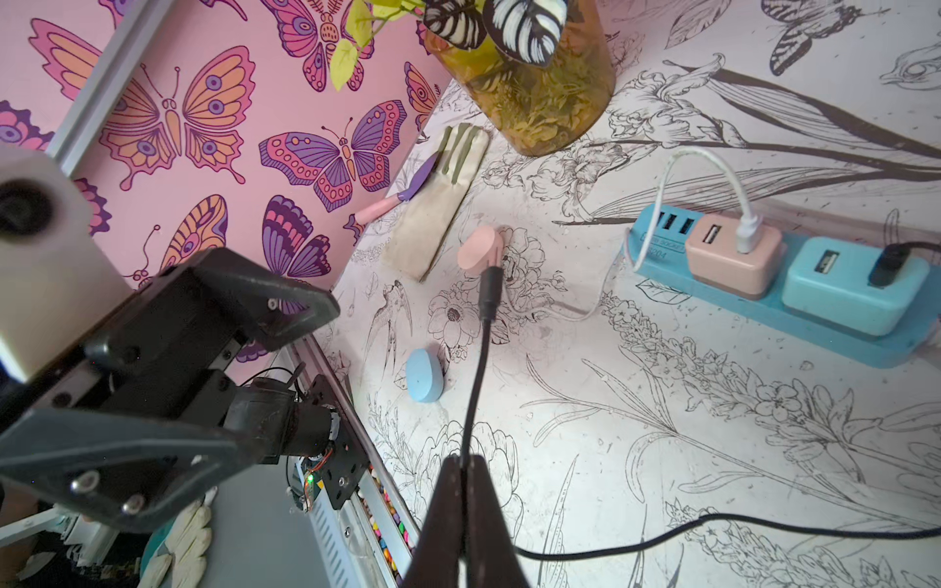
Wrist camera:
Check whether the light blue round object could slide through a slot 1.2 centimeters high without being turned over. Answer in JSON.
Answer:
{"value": false}
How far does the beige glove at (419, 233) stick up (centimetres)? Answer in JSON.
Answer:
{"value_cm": 1.8}
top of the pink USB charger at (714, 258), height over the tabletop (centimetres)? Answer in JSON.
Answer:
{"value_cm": 7.7}
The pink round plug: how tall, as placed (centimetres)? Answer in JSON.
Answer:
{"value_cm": 2.5}
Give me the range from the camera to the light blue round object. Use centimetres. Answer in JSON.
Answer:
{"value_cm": 37.4}
